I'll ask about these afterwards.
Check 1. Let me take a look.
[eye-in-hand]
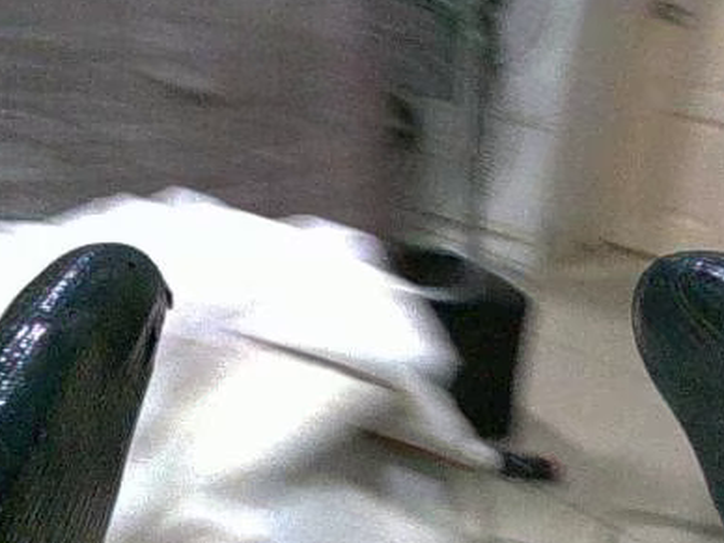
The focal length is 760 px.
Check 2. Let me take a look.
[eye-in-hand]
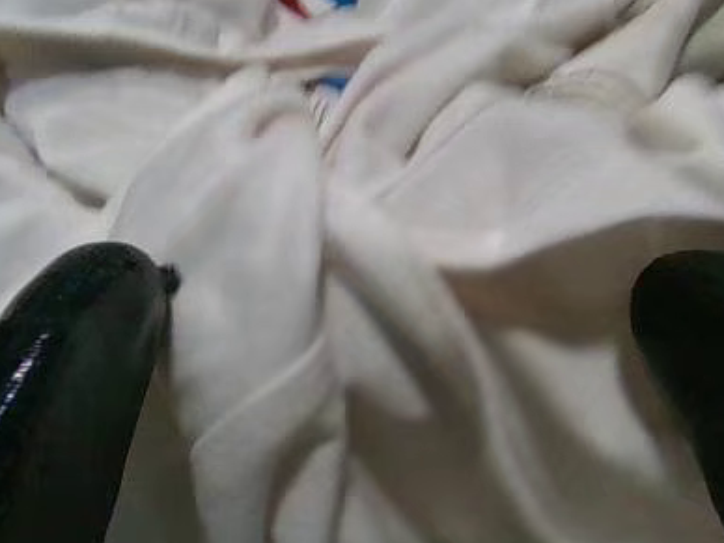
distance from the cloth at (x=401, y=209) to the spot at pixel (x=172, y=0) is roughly 18.5 centimeters
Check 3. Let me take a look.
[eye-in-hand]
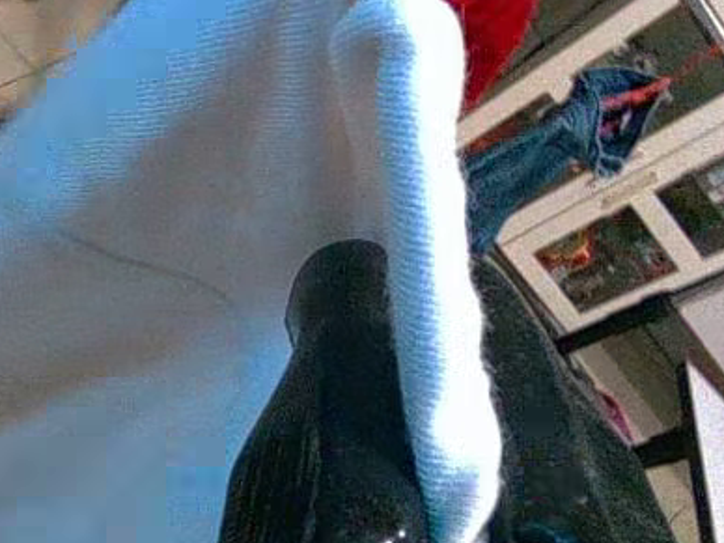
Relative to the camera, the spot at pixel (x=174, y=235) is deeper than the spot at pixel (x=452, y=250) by 4.0 centimeters.
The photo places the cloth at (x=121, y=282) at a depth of 10.9 centimeters.
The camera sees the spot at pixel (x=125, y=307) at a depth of 11.3 centimeters.
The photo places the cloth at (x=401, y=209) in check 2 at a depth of 10.8 centimeters.
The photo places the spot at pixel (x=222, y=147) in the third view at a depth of 8.8 centimeters.
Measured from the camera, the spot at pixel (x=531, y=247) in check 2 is 10.2 centimeters away.
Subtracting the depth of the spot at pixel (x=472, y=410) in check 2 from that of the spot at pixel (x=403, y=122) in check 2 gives 2.6 centimeters.
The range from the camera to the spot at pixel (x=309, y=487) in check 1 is 20.9 centimeters.
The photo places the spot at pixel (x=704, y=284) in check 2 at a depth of 9.0 centimeters.
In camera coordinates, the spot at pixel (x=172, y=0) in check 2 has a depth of 25.5 centimeters.
